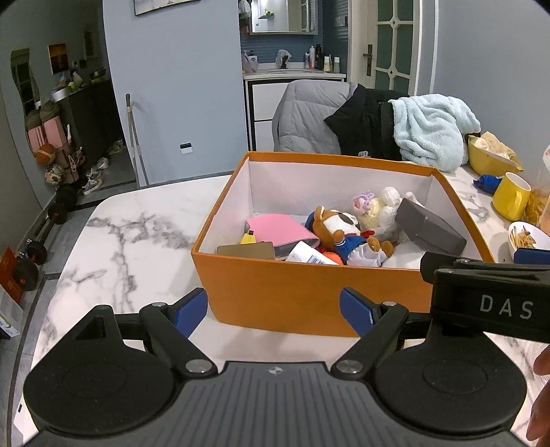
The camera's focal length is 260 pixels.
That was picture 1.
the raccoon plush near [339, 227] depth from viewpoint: 31.4 centimeters.
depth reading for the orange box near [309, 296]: 22.3 centimeters.
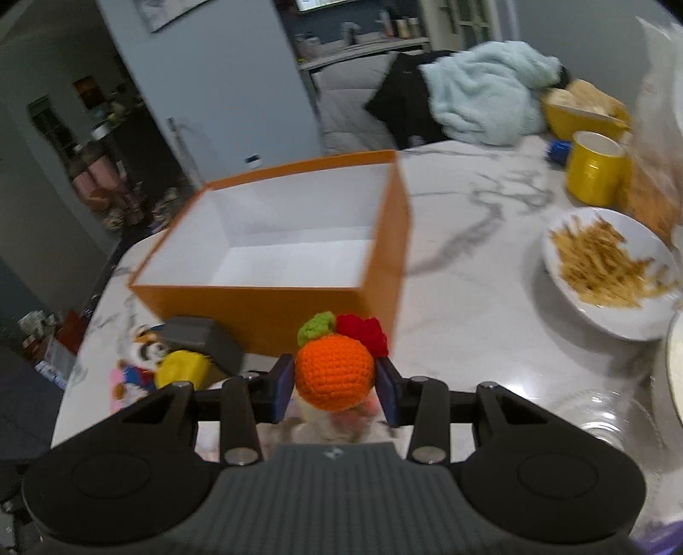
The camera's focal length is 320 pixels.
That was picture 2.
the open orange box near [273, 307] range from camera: 25.6 centimeters.
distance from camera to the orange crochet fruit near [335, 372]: 12.3 centimeters.
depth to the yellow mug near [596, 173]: 29.7 centimeters.
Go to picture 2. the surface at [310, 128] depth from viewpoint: 176.9 centimeters.
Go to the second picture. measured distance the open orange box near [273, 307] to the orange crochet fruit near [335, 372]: 14.3 centimeters.
